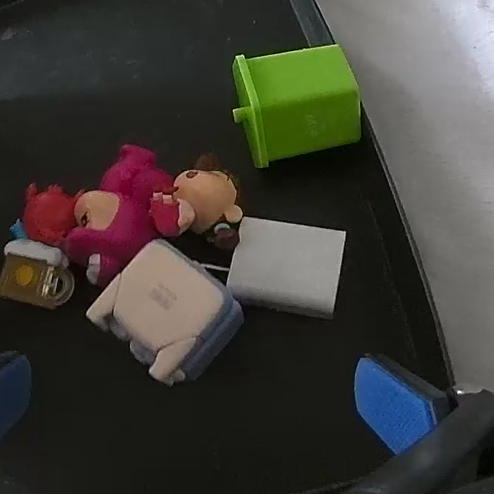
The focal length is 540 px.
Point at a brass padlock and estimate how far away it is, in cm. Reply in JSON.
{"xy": [32, 282], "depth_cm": 24.4}
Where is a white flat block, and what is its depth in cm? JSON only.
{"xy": [287, 267], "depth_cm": 22.5}
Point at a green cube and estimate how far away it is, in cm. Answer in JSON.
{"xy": [298, 106], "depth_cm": 22.5}
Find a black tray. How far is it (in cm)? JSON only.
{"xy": [149, 36], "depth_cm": 31.8}
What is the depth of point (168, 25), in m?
0.319
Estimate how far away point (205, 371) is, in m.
0.229
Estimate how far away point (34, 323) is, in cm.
25.4
